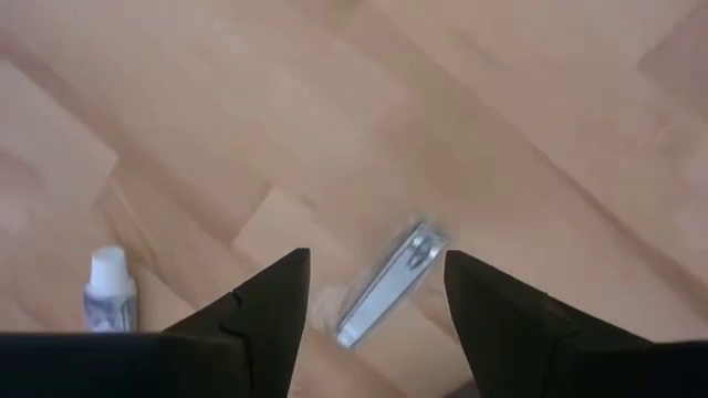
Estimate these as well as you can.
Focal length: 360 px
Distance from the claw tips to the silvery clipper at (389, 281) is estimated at 6.9 centimeters.
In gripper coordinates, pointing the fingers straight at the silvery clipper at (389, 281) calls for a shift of 0.8 centimeters to the right and 4.2 centimeters down.
